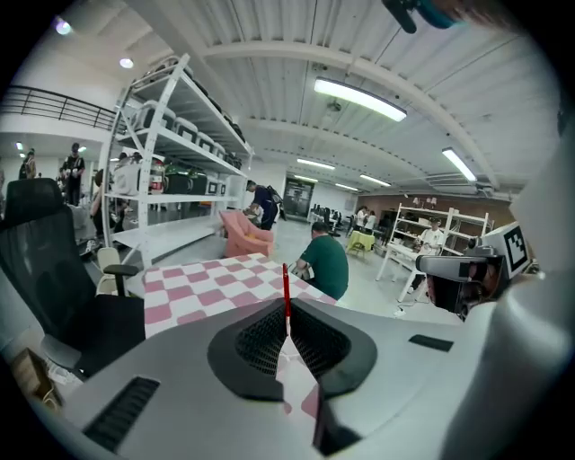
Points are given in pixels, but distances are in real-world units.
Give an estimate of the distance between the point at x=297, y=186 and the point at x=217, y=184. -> A string stretched from the point at x=297, y=186 to the point at x=217, y=184 would measure 4.16 metres.
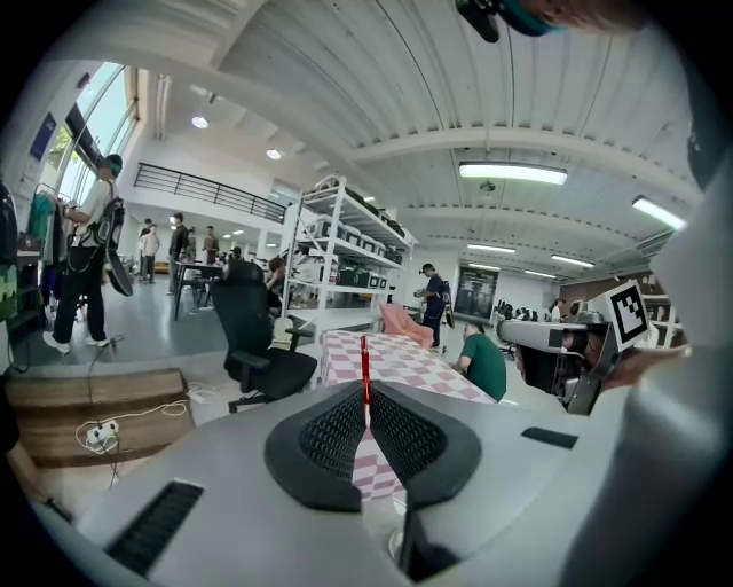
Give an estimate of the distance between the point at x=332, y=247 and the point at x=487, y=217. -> A string stretched from the point at x=332, y=247 to the point at x=487, y=217 would measure 3.18 metres.
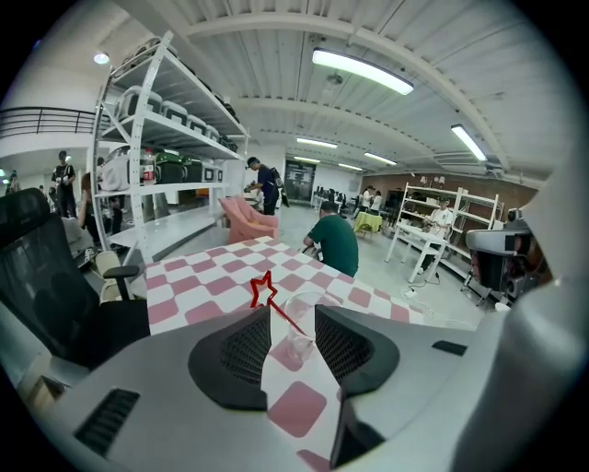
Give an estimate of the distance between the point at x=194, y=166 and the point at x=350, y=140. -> A string stretched from the point at x=194, y=166 to the point at x=350, y=140 would measure 4.58 metres.
